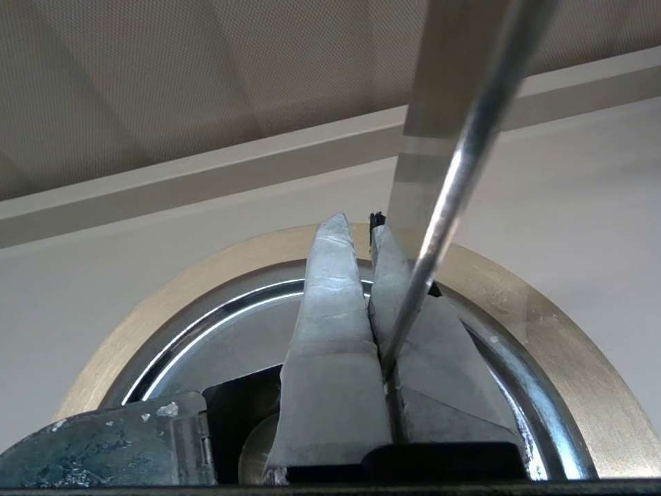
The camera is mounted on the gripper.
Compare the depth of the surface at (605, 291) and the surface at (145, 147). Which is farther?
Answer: The surface at (145, 147).
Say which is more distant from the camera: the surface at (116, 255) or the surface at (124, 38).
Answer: The surface at (116, 255).
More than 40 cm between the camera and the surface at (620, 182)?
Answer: No.
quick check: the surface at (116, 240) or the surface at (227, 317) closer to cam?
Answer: The surface at (227, 317).
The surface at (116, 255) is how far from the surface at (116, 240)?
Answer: 1.1 cm.
